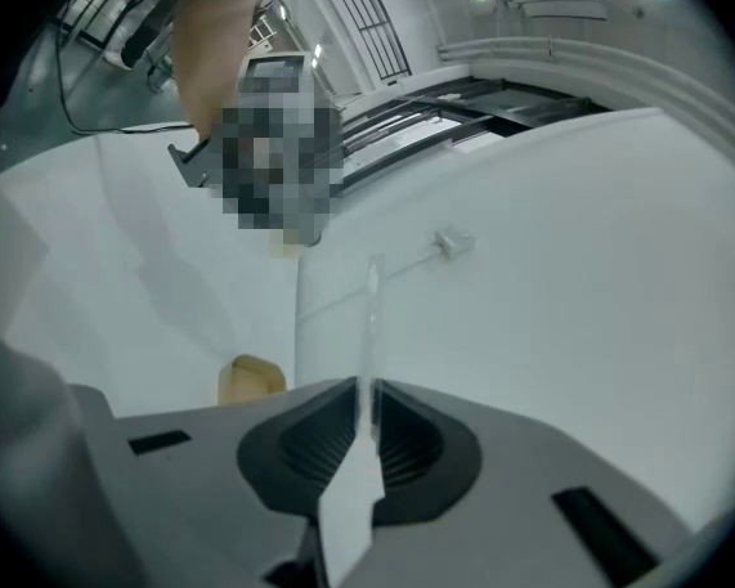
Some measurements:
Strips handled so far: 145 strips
Question: Find the distance between the spot located at (251,377) and the camera. No need to be exact. Don't use digits.
Answer: Twelve inches

Question: Is point (458,265) set back farther from the camera than point (449,220)? Write 1 for yes and 0 for no.
Answer: 0

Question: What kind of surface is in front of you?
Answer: It is a smooth white tabletop.

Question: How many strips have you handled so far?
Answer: 145 strips

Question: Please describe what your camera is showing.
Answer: A gripper holds a thin clear strip over a white surface with a small pale object and a tan item on it, while an arm and a partly pixelated device are visible near the top.

Question: From where this photo was taken, how far away is point (398,175)? No need to be exact. Don't use digits.
Answer: Fifty-eight inches

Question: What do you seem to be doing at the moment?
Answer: Holding a thin, clear strip

